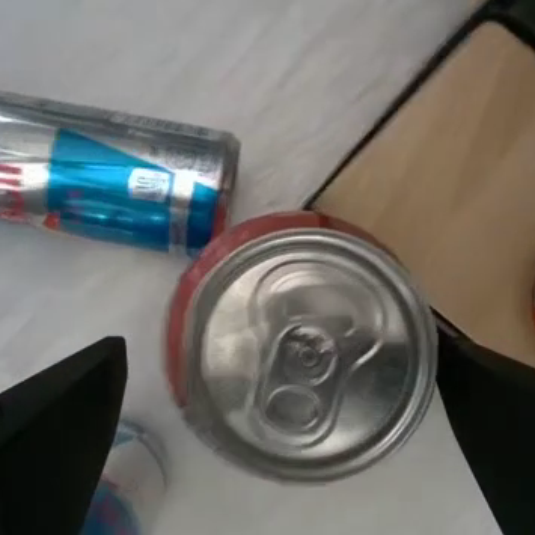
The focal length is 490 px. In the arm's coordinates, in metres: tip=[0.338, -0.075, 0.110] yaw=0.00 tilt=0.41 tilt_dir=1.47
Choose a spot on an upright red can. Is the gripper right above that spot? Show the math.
Upright red can: pixel (303, 345)
Spot straight below the gripper: (278, 356)
Offset right in the picture ≈ 0.004 m
Offset up in the picture ≈ 0.003 m
Picture right, in the arm's axes = (cos(yaw), sin(yaw)) = (cos(0.00), sin(0.00)) = (1.000, 0.000)
Picture up, in the arm's axes = (-sin(yaw), cos(yaw)) = (0.000, 1.000)
Move = offset right × picture right + offset up × picture up = 0.004 × (1.000, 0.000) + 0.003 × (0.000, 1.000) = (0.004, 0.003) m
New position = tip + move = (0.338, -0.075) + (0.004, 0.003) = (0.342, -0.072) m
Length of the move = √(0.004² + 0.003²) = 0.005 m
Lined up (within 0.02 m)? 0.005 < 0.02, so yes
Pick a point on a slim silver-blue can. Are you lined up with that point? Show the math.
Slim silver-blue can: pixel (48, 162)
Spot straight below the gripper: (278, 356)
Offset right in the picture ≈ -0.075 m
Offset up in the picture ≈ 0.064 m
Picture right, in the arm's axes = (cos(yaw), sin(yaw)) = (cos(0.00), sin(0.00)) = (1.000, 0.000)
Picture up, in the arm's axes = (-sin(yaw), cos(yaw)) = (0.000, 1.000)
Move = offset right × picture right + offset up × picture up = -0.075 × (1.000, 0.000) + 0.064 × (0.000, 1.000) = (-0.075, 0.064) m
New position = tip + move = (0.338, -0.075) + (-0.075, 0.064) = (0.263, -0.011) m
Length of the move = √((-0.075)² + 0.064²) = 0.099 m
Lined up (within 0.02 m)? 0.099 ≥ 0.02, so no
